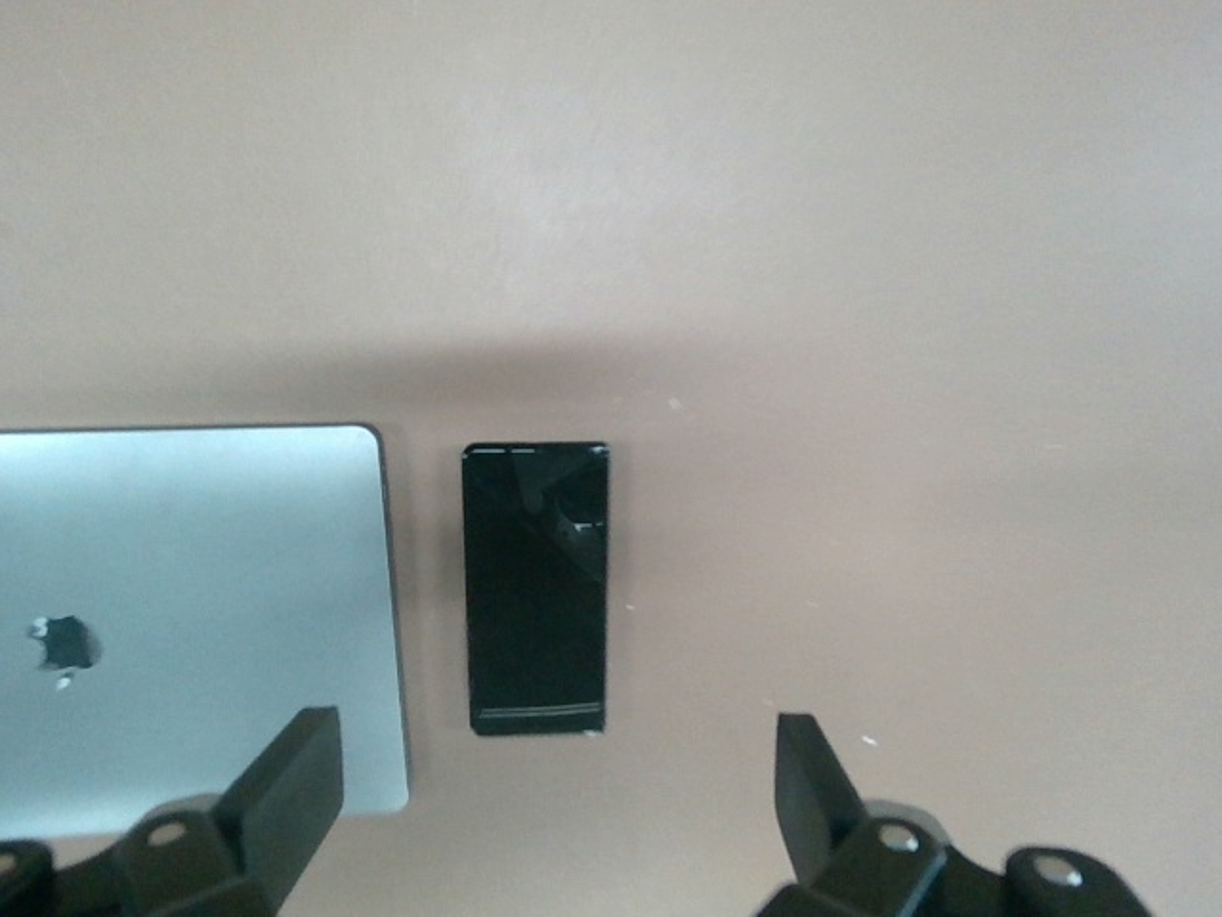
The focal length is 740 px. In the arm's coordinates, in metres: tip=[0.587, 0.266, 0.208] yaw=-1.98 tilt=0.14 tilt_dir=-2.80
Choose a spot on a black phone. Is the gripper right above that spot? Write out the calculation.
Black phone: at (531, 495)
Going straight down, the gripper lands at: (549, 494)
Offset right in the image ≈ -0.009 m
Offset up in the image ≈ 0.000 m
Image right, in the arm's axes = (cos(yaw), sin(yaw)) = (cos(-1.98), sin(-1.98)) = (-0.398, -0.917)
Image up, in the arm's axes = (-sin(yaw), cos(yaw)) = (0.917, -0.398)
Move = offset right × image right + offset up × image up = -0.009 × (-0.398, -0.917) + 0.000 × (0.917, -0.398) = (0.004, 0.008) m
Target = tip + move = (0.587, 0.266) + (0.004, 0.008) = (0.591, 0.274) m
Distance to move = √(0.004² + 0.008²) = 0.009 m
Lined up (within 0.02 m)? 0.009 < 0.02, so yes
